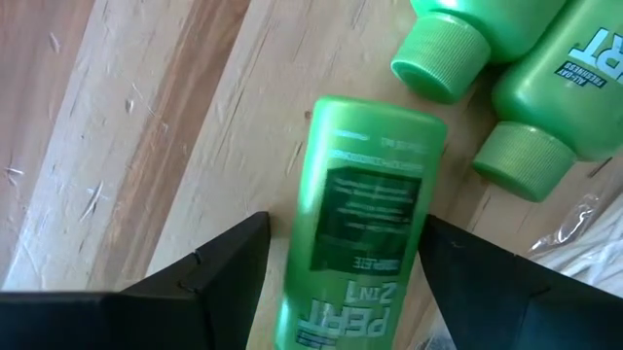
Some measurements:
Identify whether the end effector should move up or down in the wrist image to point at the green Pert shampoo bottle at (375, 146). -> Up.
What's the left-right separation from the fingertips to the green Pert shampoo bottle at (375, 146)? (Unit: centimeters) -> Right: 0.5 cm.
